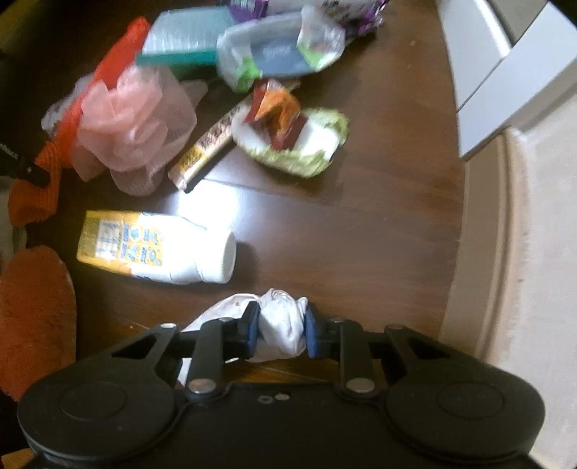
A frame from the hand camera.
The distance from the camera to point x=56, y=314 is 7.0in.
The straight-line distance between point x=357, y=207 and point x=496, y=236 is 4.8in.
The distance from the camera to point x=458, y=233 comes out to 8.2in.
Given point x=495, y=256 and point x=202, y=121, the farther one from the lens is point x=202, y=121.
Along the camera's viewing axis, point x=496, y=236 is 6.5in out.
As far as I can tell, point x=357, y=207 is 8.6in from the camera.
